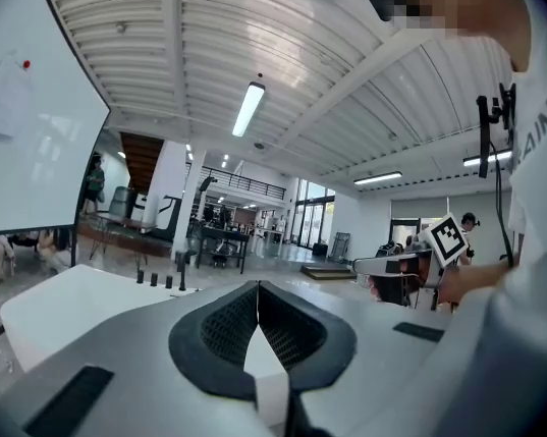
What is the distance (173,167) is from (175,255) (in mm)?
2474

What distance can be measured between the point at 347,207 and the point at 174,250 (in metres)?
5.865

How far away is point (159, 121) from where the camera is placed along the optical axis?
8.192ft

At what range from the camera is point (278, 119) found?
2.322m

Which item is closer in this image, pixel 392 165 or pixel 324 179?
pixel 392 165

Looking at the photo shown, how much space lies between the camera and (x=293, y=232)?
5.661 metres

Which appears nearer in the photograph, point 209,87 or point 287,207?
point 209,87

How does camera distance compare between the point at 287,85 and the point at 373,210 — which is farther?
the point at 373,210

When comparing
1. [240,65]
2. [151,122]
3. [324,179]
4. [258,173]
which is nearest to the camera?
[240,65]

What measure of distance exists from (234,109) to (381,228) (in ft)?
17.334

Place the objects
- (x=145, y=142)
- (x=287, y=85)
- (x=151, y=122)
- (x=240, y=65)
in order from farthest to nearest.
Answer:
(x=145, y=142) → (x=151, y=122) → (x=287, y=85) → (x=240, y=65)

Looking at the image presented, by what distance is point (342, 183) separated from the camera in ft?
15.755

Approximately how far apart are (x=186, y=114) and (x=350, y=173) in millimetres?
3926

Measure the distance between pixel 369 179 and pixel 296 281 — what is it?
2.921 metres

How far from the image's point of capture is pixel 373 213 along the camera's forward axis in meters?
4.863

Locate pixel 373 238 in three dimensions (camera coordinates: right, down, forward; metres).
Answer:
(3.332, 0.716, 4.749)

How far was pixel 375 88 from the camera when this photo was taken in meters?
1.300

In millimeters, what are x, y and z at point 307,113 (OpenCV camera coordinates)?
(532, -1554, 1993)

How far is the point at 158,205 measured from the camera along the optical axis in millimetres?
3189

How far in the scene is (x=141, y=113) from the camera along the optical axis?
83.99 inches

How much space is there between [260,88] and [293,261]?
406.2 centimetres

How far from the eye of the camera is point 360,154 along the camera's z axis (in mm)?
2901

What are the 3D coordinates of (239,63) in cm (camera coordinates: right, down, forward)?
(-35.6, -182.6, 127.8)
